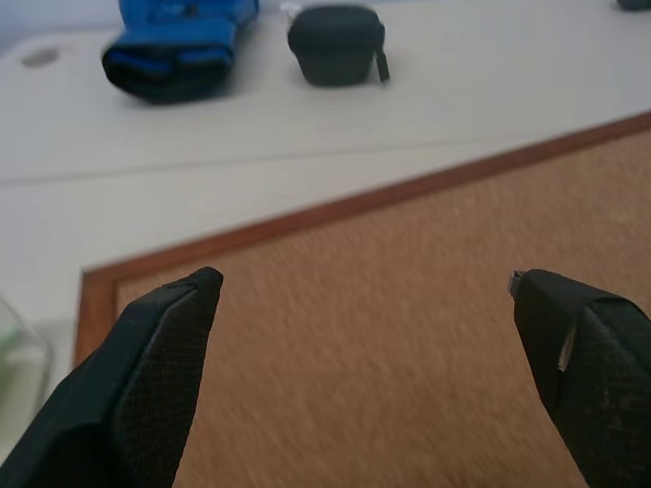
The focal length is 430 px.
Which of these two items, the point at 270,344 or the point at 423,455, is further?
the point at 270,344

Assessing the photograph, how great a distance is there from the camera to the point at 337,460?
154 mm

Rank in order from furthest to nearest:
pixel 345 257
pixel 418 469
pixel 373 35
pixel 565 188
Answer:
pixel 373 35 → pixel 565 188 → pixel 345 257 → pixel 418 469

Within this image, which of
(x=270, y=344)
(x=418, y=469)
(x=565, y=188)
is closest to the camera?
(x=418, y=469)

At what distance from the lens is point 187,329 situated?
0.08 metres

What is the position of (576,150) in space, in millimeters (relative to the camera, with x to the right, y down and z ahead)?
(175, -65, 297)

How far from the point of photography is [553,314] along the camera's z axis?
0.260ft

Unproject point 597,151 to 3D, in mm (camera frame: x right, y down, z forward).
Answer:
(188, -64, 294)

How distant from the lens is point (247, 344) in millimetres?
198

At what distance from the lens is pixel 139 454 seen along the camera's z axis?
0.199 ft

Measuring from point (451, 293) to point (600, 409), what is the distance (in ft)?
0.47

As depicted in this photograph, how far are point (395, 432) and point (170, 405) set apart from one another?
11.1 centimetres

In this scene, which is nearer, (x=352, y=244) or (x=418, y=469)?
(x=418, y=469)

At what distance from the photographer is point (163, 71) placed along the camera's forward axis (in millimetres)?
403

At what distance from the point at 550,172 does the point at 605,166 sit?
36 mm

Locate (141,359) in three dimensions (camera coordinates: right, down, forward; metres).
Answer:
(-0.027, 0.017, 0.063)

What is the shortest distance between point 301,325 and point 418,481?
0.08m

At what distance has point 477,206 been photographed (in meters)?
0.26

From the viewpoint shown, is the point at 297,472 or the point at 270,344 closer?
the point at 297,472

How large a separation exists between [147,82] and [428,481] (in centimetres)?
40.8

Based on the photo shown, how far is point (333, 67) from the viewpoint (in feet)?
1.32

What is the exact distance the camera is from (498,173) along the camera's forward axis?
285 millimetres
